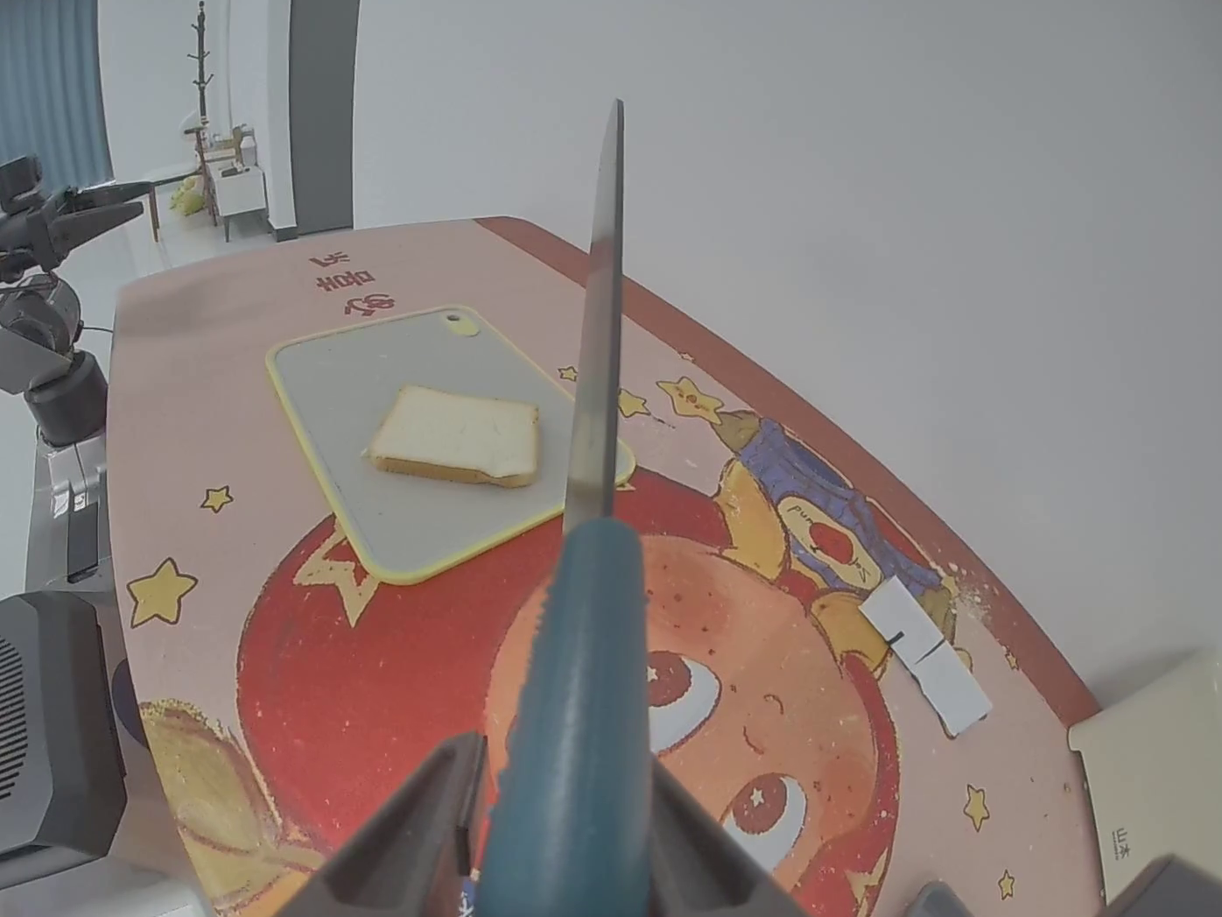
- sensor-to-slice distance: 12 inches
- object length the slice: 4 inches
